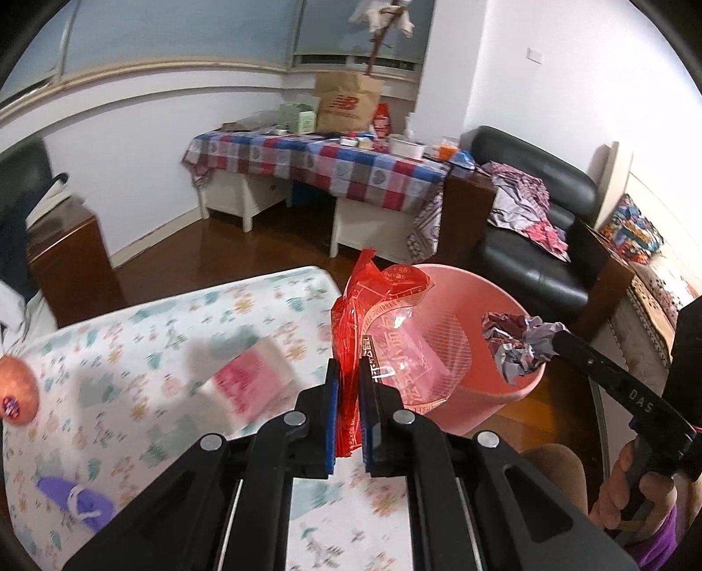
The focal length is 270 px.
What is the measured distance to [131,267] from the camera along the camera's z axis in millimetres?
1017

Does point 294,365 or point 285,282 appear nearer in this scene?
point 294,365

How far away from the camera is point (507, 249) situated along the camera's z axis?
876 millimetres

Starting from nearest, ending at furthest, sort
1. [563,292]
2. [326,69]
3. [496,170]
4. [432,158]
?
[563,292] < [496,170] < [432,158] < [326,69]

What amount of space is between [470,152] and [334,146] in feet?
2.39

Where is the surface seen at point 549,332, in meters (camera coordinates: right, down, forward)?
(0.156, 0.035, 0.169)

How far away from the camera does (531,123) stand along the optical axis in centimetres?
106.7

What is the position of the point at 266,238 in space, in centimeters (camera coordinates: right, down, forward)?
(-44.2, -24.8, 136.1)

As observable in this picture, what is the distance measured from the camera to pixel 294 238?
4.569 ft

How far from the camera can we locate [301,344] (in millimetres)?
280

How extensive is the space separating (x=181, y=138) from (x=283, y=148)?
0.64m

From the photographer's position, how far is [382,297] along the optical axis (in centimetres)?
14.7

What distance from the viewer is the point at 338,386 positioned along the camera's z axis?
0.325 ft

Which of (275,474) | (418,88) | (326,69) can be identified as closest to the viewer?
(275,474)

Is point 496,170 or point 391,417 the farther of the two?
point 496,170

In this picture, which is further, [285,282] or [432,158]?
[432,158]

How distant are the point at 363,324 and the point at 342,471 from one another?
0.14 m

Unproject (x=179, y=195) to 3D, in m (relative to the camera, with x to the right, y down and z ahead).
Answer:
(-0.958, -0.514, 1.241)

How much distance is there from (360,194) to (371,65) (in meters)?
0.92

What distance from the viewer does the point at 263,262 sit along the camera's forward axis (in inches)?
47.08

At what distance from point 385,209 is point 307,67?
4.540 feet

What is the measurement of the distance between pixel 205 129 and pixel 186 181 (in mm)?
321

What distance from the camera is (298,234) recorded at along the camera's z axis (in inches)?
56.07
